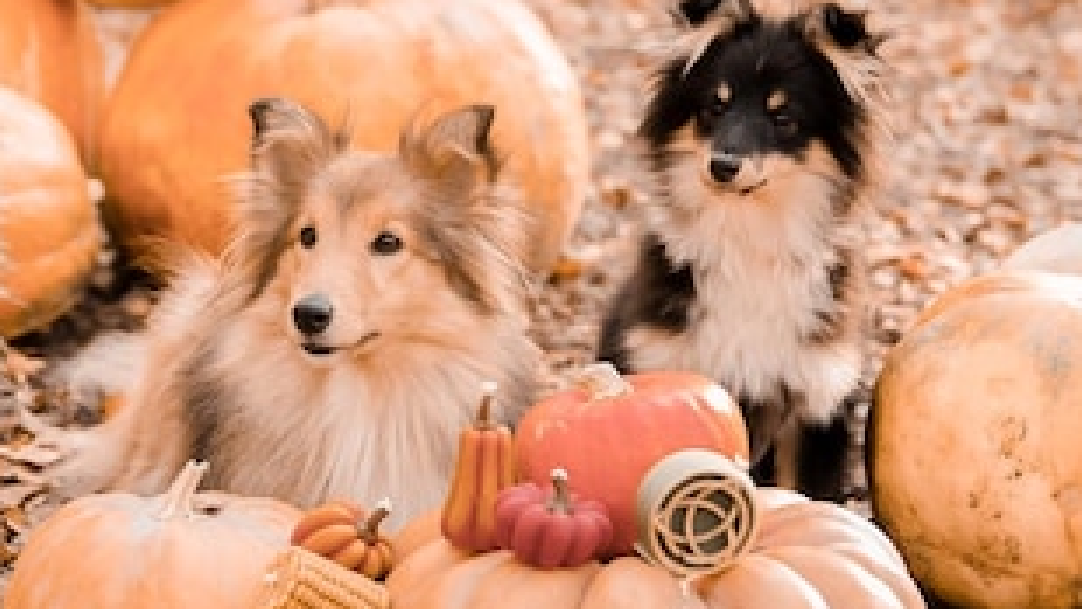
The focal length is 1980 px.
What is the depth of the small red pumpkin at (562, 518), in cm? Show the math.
Endpoints: (494, 526), (615, 526)
True span ≈ 22.3 cm
Span in the image = 615 − 494 = 121 px
Distance = focal length × true span / span in the image = 1980 × 22.3 / 121 = 364.9 cm
